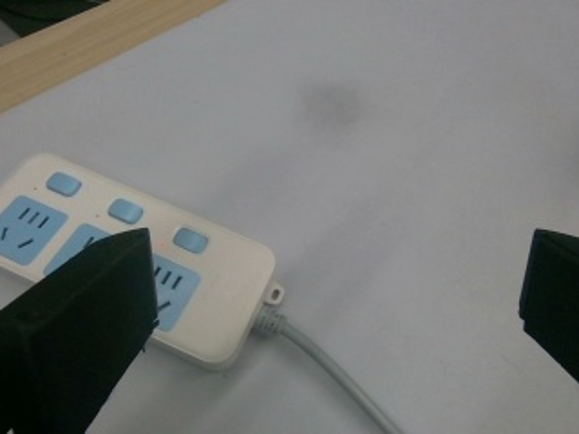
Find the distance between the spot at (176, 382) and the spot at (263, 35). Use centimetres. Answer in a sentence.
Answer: The segment joining the spot at (176, 382) and the spot at (263, 35) has a length of 29.6 centimetres.
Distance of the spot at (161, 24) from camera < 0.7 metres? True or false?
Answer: true
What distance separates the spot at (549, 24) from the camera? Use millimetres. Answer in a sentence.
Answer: Measured from the camera, the spot at (549, 24) is 408 millimetres away.
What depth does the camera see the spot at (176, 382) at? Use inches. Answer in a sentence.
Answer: The camera sees the spot at (176, 382) at a depth of 8.5 inches.
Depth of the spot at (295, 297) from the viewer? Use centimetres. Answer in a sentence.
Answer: Along the camera's viewing axis, the spot at (295, 297) is 24.3 centimetres out.
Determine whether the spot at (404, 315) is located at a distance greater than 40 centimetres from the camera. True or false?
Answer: false
